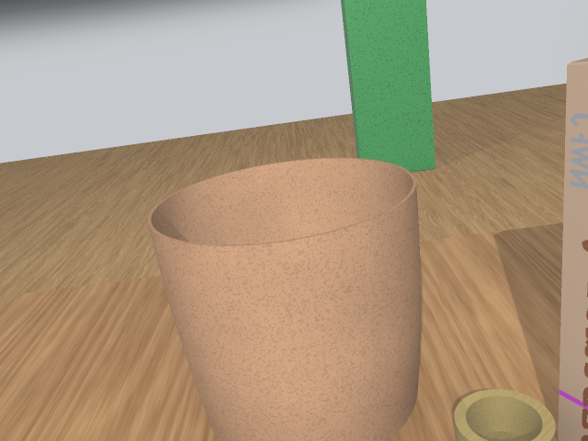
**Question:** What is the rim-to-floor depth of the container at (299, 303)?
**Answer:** 9.6 centimeters

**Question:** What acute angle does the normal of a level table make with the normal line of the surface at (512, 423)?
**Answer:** 82 degrees

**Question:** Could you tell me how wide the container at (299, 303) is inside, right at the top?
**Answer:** 11.0 centimeters

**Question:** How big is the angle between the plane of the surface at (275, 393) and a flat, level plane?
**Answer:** 86 degrees

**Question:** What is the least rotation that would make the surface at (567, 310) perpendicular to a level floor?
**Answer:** 0 degrees

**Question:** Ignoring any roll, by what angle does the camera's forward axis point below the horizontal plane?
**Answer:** 20 degrees

